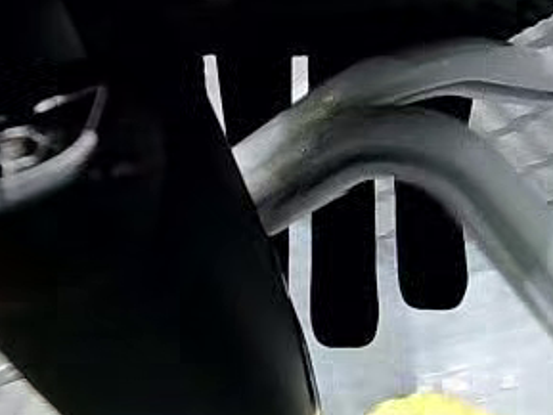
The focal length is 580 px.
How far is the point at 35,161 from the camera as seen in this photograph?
2.43 inches

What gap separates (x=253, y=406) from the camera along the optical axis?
77mm

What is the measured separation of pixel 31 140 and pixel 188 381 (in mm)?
34

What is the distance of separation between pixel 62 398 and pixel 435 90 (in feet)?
0.226

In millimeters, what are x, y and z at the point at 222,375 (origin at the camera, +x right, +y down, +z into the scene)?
(-7, 22, 73)

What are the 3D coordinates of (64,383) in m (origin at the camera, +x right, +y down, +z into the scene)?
(-0.027, 0.022, 0.072)

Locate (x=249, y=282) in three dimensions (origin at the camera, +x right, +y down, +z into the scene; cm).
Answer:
(-0.3, 0.9, 7.1)

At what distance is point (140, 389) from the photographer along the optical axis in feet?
0.238

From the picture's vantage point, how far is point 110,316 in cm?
6.6

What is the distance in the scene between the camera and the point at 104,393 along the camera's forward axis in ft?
0.240

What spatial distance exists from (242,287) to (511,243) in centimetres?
4.5

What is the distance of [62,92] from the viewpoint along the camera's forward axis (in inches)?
2.47

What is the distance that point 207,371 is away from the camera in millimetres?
72

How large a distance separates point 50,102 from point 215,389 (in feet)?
0.131

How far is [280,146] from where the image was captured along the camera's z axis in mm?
91

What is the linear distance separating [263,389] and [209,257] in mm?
22

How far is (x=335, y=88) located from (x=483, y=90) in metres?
0.025

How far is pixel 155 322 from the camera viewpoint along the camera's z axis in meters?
0.067
